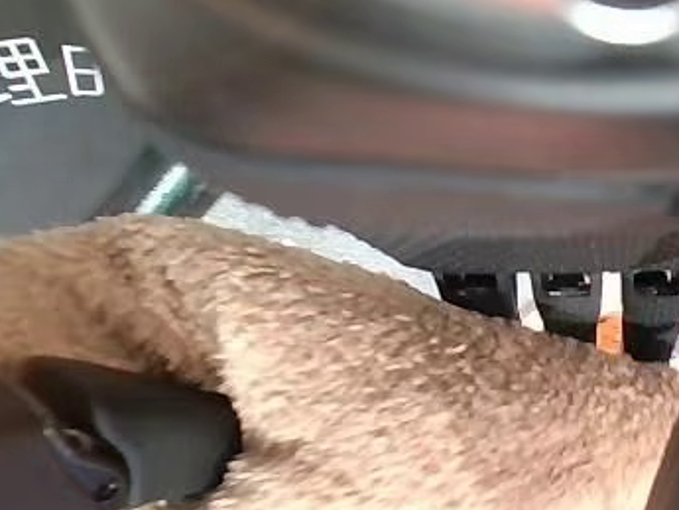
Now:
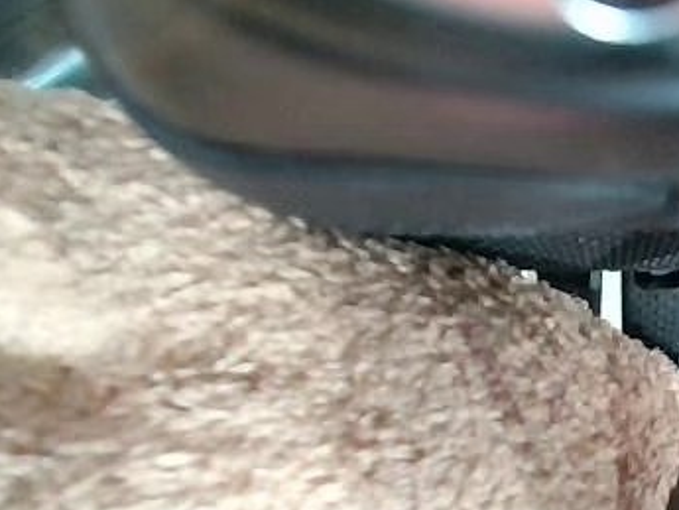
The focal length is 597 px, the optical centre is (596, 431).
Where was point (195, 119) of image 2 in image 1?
on the gripper
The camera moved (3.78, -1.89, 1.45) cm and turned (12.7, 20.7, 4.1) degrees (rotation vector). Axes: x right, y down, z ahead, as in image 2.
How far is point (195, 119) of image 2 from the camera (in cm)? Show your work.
Same point in image 1: it moves with the camera, so can't triangulate
Depth: about 5.4 cm
